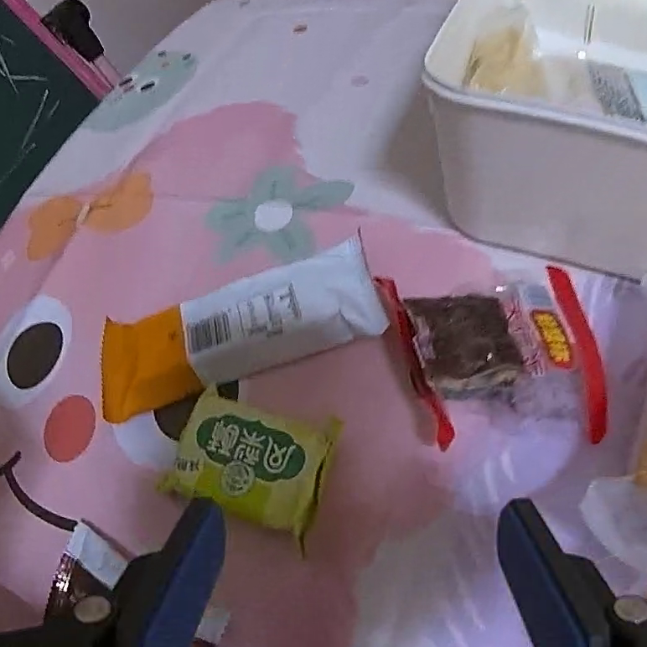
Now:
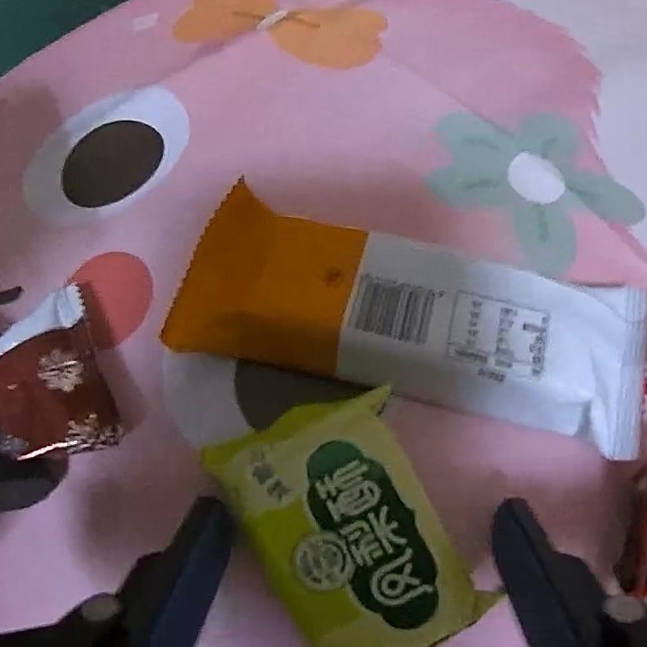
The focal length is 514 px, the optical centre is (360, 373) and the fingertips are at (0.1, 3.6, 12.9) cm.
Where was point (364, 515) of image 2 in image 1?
[238, 441]
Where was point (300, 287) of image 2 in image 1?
[159, 351]
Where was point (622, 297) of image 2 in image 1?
[345, 245]
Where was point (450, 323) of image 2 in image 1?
[239, 320]
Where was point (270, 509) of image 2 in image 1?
[197, 477]
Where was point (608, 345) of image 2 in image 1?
[344, 277]
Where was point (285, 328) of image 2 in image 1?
[162, 376]
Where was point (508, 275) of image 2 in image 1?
[263, 277]
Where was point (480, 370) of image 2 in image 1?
[267, 334]
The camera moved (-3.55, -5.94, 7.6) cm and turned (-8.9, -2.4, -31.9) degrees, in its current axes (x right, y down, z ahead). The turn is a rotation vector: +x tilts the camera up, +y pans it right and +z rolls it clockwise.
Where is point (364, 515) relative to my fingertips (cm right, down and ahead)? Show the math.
Match in image 1: (238, 441)
Lens distortion: small
Corrected for the turn = (238, 441) rotated by (8.9, 2.4, 31.9) degrees = (264, 296)
Parallax in y = 296 - 515 = -219 px
Pixels from centre = 296 - 373 = -77 px
Depth = (focal length · move down - pixels from centre · move ahead) / parallax = (514 · (-5.94) - (-77) · 7.6) / (-219) = (-3053.16 - (-585.2)) / (-219) = -2467.96 / (-219) = 11.3 cm
Right of the camera = (x - centre x) · depth / focal length = (364 - 360) · 11.3 / 514 = 0.1 cm
Down from the camera = (y - centre y) · depth / focal length = (515 - 373) · 11.3 / 514 = 3.1 cm
From the fingertips = (right, down, depth) - fingertips = (0.1, 3.1, 11.3) - (0.1, 3.6, 12.9) = (0.0, -0.5, -1.6) cm
Would the fingertips close on that exact spot? yes
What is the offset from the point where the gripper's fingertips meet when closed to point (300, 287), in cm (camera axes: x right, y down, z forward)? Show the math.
Match in image 1: (159, 351)
Lens distortion: too large to triangulate
Depth ≈ 12.5 cm
Right of the camera = (x - centre x) · depth / focal length = (300 - 360) · 12.5 / 514 = -1.5 cm
Down from the camera = (y - centre y) · depth / focal length = (287 - 373) · 12.5 / 514 = -2.1 cm
From the fingertips = (right, down, depth) - fingertips = (-1.5, -2.1, 12.5) - (0.1, 3.6, 12.9) = (-1.6, -5.7, -0.4) cm
Would the fingertips close on that exact spot? no
